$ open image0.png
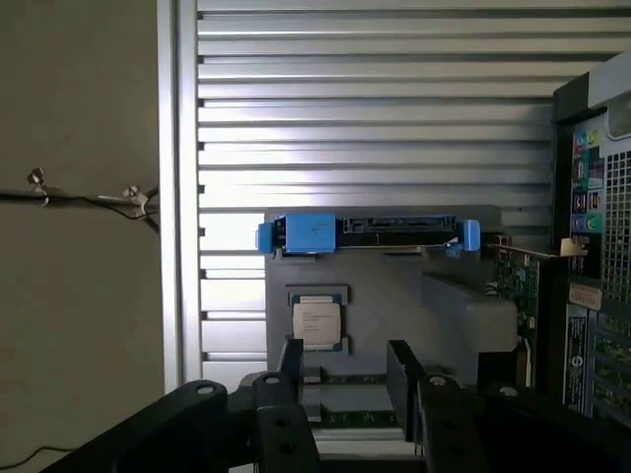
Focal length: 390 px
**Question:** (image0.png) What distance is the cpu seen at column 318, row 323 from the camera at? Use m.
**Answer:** Approx. 0.337 m.

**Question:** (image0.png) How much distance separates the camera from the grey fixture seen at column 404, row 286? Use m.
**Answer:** Approx. 0.350 m.

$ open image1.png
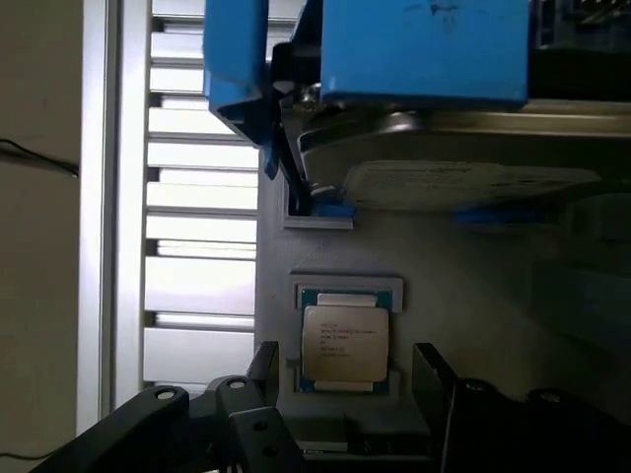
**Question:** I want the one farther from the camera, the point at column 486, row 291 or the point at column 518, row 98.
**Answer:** The point at column 486, row 291.

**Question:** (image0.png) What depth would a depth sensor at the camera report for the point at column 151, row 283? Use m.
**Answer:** Approx. 1.191 m.

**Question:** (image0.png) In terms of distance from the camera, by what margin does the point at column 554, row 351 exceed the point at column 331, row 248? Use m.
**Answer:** Approx. 0.144 m.

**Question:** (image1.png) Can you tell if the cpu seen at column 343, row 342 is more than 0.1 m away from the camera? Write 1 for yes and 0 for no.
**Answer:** 1

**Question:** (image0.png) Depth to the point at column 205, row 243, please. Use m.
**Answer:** Approx. 0.359 m.

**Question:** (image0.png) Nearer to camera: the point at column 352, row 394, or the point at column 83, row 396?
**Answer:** The point at column 352, row 394.

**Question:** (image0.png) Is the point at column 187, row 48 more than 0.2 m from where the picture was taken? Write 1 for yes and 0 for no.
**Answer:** 1

